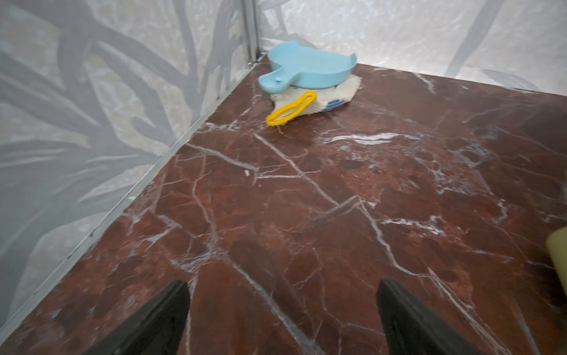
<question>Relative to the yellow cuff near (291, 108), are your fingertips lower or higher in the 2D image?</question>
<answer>lower</answer>
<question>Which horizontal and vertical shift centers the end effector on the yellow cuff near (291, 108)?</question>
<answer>right: 0.012 meters / up: 0.046 meters</answer>
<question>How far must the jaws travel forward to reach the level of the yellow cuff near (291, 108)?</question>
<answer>0.199 meters</answer>
